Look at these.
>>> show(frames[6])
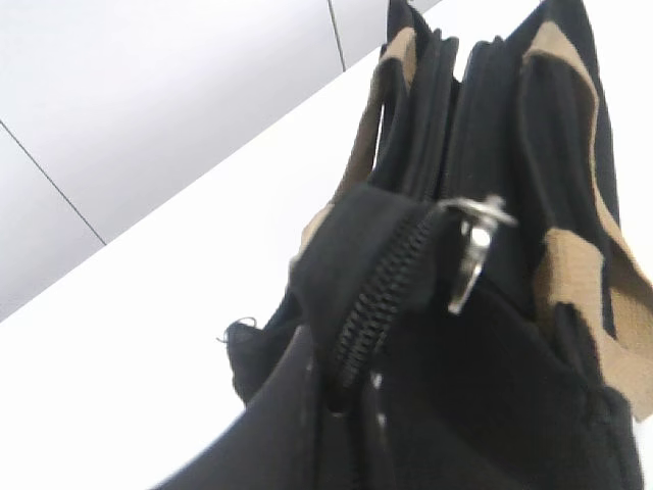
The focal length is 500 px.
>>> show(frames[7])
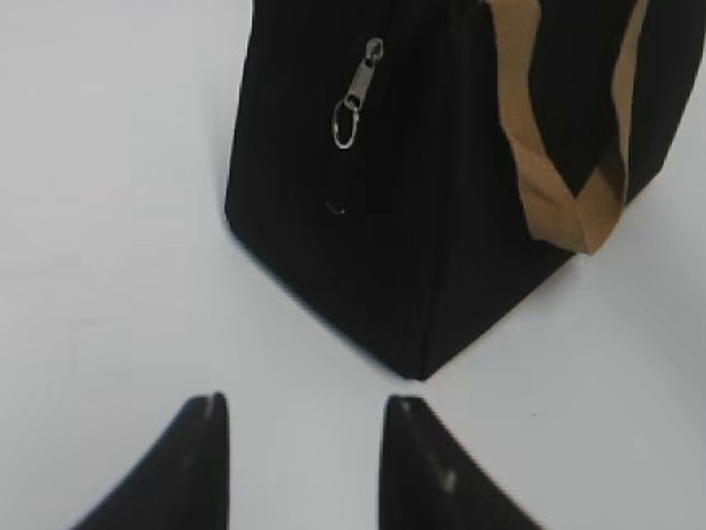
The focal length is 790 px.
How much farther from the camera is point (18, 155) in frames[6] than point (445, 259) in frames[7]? 11.9 cm.
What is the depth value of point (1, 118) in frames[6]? 42.7 cm.
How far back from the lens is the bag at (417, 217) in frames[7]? 32.6 cm.
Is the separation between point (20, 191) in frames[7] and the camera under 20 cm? Nope.
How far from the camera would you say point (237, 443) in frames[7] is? 36.3 cm.
